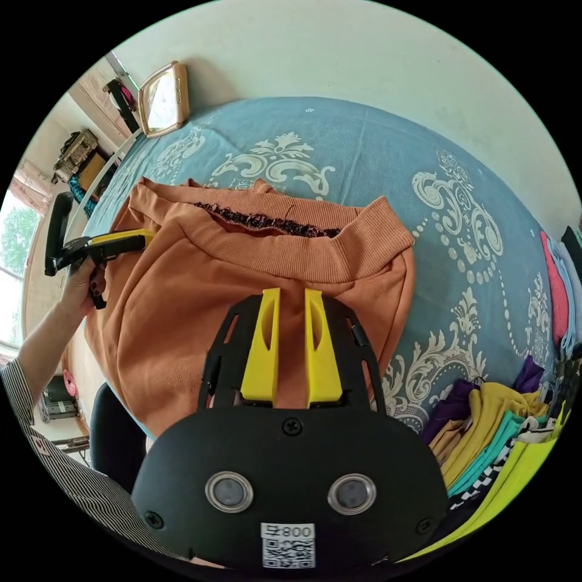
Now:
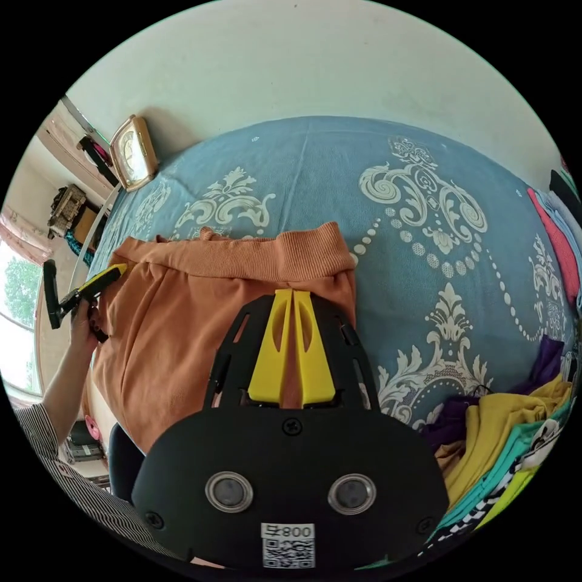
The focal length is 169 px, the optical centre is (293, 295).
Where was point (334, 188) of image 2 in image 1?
[391, 180]
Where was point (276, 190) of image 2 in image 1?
[336, 165]
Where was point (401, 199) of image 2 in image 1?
[443, 207]
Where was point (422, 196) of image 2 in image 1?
[459, 210]
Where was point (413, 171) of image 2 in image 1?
[454, 187]
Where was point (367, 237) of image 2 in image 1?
[416, 232]
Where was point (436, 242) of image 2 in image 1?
[465, 252]
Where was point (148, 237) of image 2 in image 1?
[175, 181]
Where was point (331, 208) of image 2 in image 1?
[388, 196]
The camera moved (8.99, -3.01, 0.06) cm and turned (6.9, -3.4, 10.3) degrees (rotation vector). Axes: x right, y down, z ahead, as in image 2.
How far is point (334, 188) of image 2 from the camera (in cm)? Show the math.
Same point in image 1: (391, 180)
Lens distortion: too large to triangulate
Estimated depth ≈ 26.5 cm
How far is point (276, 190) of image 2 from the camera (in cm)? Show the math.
Same point in image 1: (336, 165)
Lens distortion: too large to triangulate
Estimated depth ≈ 29.5 cm
